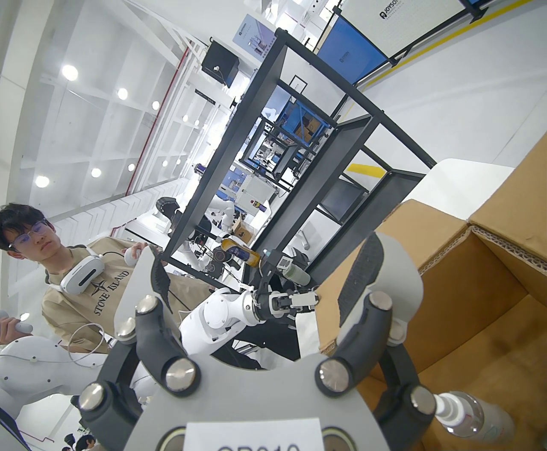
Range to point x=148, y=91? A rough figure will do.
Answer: Around 165 inches
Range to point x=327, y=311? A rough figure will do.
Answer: Around 12 inches
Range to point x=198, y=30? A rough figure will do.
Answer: Around 122 inches
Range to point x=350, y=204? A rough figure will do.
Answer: Around 60 inches
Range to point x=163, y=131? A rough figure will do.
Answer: Around 185 inches
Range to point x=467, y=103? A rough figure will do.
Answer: Around 46 inches
